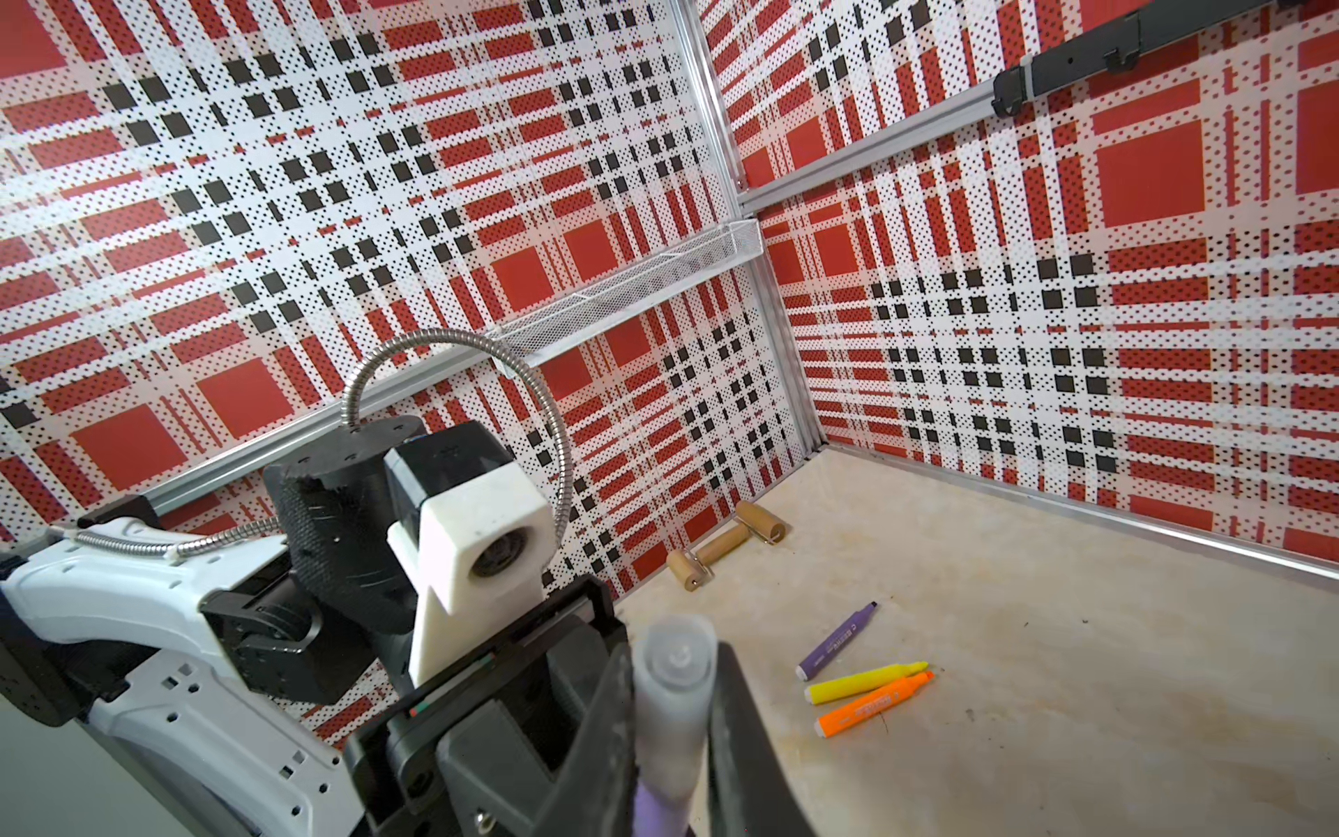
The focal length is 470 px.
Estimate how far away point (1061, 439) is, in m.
0.589
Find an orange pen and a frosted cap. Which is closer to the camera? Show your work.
Orange pen: pixel (899, 690), depth ≈ 44.6 cm
Frosted cap: pixel (681, 640), depth ≈ 8.5 cm
Depths: 8.5 < 44.6
Closer: frosted cap
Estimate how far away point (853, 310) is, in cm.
75.6
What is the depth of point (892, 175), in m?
0.597
